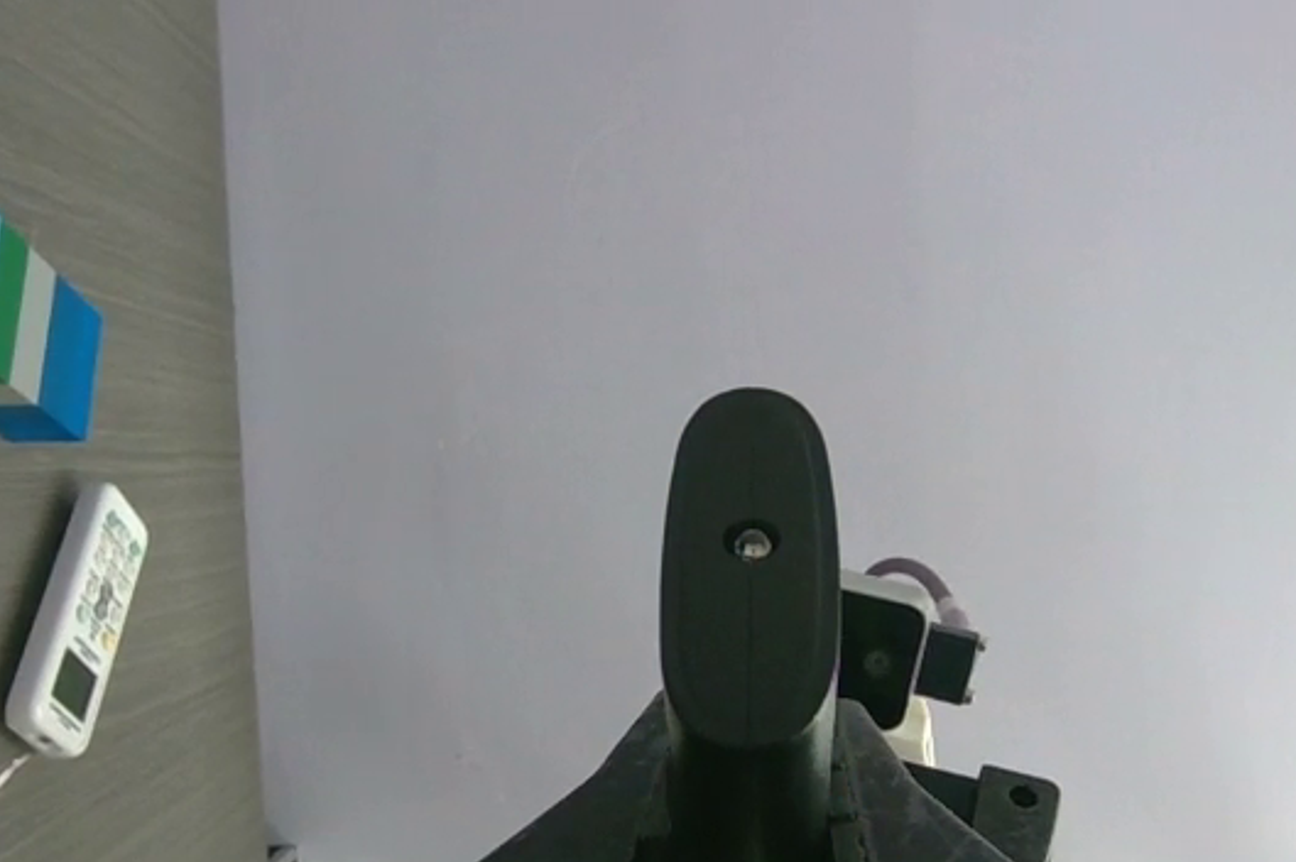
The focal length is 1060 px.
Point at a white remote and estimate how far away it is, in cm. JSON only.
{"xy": [77, 618], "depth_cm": 48.6}
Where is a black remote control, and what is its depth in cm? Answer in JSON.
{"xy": [750, 559], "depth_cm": 8.5}
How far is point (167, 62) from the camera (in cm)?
63.6
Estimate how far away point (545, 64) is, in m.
0.762
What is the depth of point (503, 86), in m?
0.760
